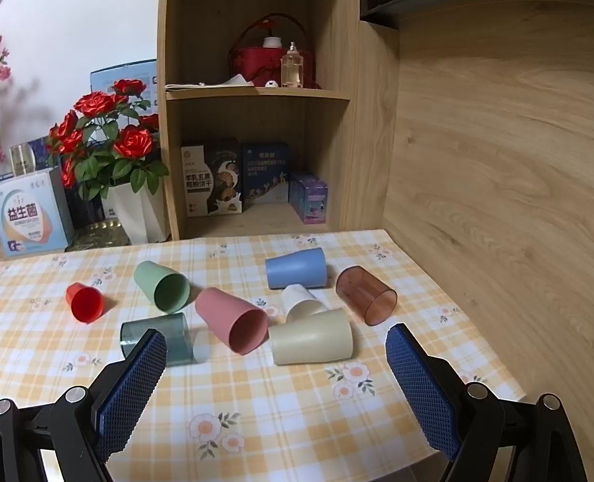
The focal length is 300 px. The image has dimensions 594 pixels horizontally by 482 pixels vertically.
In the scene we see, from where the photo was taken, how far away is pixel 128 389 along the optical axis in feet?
0.240

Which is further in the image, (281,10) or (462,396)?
(281,10)

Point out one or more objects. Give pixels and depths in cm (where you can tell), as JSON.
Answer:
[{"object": "small white cup", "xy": [301, 301], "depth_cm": 42.1}, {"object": "green cup", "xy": [161, 285]}, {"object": "blue cup", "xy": [297, 268], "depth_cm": 51.6}, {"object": "dark clear cup", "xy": [179, 340]}, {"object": "cream cup", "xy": [311, 337], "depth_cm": 36.6}, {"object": "wood-panelled wall", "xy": [518, 176], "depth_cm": 35.6}]

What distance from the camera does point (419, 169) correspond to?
616mm

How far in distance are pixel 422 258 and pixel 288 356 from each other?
16.36 inches

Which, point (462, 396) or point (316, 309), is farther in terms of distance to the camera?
point (316, 309)

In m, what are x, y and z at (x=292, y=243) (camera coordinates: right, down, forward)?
(-0.010, 0.007, 0.707)

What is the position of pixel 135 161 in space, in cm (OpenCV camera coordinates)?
(-34.3, -17.6, 55.4)

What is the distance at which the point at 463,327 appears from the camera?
1.519ft

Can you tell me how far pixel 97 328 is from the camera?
401mm

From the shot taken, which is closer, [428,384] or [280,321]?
[428,384]

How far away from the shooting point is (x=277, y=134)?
3.152ft

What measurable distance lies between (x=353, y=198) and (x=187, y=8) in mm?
796

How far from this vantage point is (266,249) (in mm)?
678

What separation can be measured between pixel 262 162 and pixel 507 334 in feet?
2.682

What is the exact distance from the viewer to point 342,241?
73.0 centimetres

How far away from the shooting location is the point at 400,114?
0.652 meters

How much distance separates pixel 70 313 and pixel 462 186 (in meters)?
0.769
